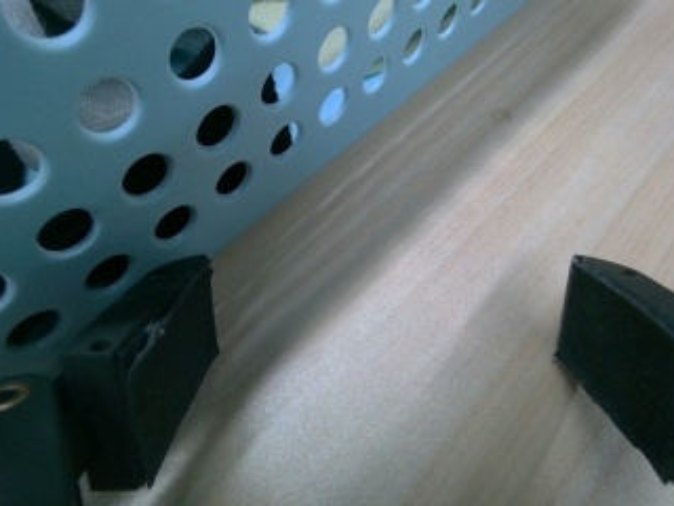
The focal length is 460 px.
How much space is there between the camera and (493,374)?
0.328 ft

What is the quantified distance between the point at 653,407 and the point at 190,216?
3.32 inches

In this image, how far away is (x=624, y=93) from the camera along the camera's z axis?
0.464ft

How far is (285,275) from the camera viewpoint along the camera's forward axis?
4.38 inches

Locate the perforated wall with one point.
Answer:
(53, 159)

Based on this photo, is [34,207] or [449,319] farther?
[449,319]

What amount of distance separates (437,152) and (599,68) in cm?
6.8

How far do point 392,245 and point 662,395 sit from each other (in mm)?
64

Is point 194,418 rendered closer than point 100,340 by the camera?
No

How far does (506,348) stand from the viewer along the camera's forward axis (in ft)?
0.34

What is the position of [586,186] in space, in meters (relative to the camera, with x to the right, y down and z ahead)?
(0.069, -0.018, 0.124)

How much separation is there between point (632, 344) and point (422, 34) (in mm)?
92

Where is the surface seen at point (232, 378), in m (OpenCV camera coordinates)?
(-0.023, 0.027, 0.099)

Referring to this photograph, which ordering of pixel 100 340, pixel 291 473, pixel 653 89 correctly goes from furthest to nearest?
pixel 653 89 → pixel 291 473 → pixel 100 340

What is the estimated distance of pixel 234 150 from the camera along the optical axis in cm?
9.4

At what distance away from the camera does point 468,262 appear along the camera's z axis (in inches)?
4.45

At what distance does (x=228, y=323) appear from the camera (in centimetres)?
10.5

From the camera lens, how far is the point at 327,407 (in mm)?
97
